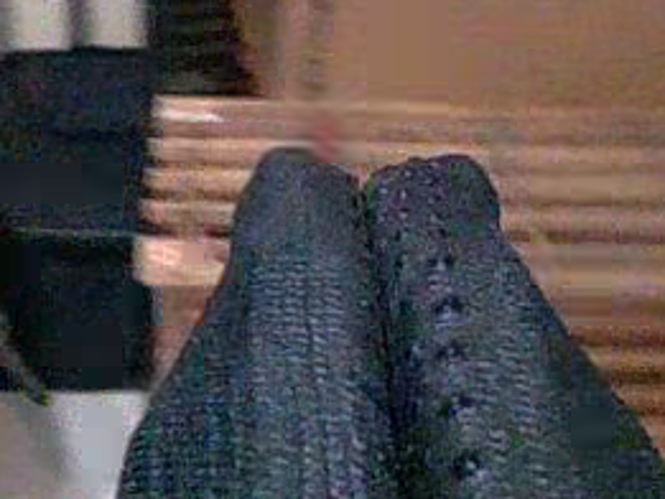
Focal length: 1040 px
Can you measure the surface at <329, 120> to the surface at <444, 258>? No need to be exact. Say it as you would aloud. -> eight hundred fifty-three millimetres
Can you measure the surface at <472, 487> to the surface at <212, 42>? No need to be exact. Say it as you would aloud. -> nine hundred thirty-two millimetres
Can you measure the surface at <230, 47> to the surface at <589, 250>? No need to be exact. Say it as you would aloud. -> three hundred eighty-six millimetres
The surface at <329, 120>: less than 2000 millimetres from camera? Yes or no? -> yes
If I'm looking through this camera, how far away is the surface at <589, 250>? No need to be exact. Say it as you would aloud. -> eight hundred twenty millimetres
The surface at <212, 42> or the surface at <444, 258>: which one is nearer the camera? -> the surface at <444, 258>
